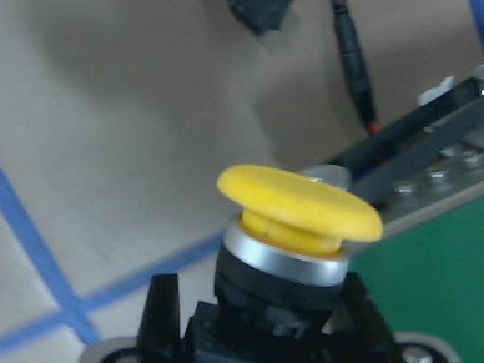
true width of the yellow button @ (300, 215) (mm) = 18
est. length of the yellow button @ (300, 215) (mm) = 38
